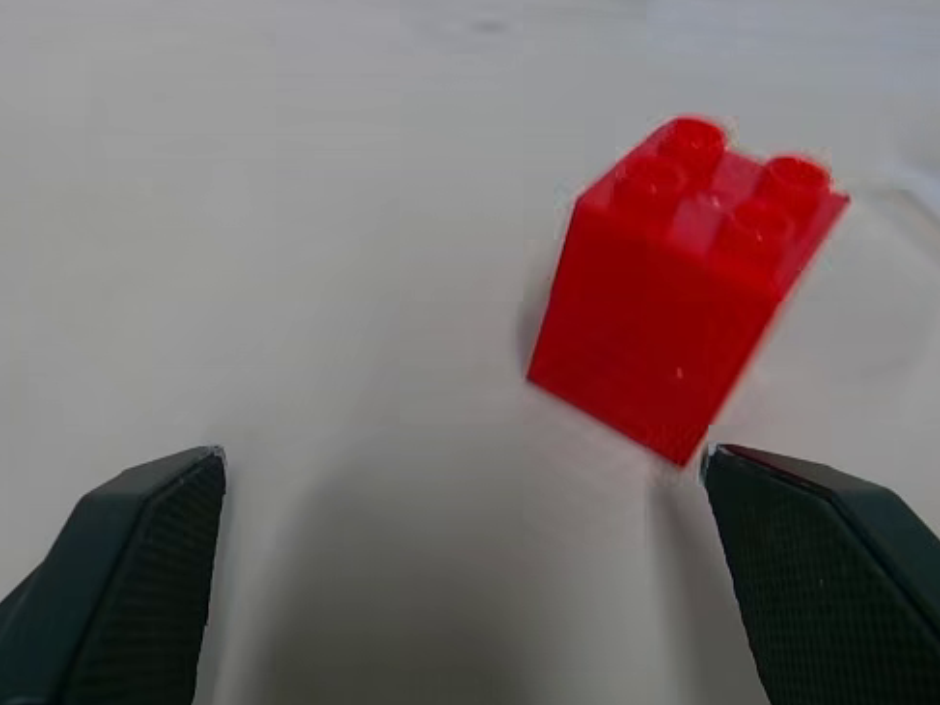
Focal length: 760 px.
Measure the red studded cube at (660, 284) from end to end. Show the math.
Real span: about 4.3 cm
Opposite edges: (583, 411), (741, 154)
Span in pixels = sqrt((741 - 583)^2 + (411 - 154)^2) = 302 px
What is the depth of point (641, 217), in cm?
9.7
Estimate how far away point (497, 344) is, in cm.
12.7
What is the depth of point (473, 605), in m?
0.099
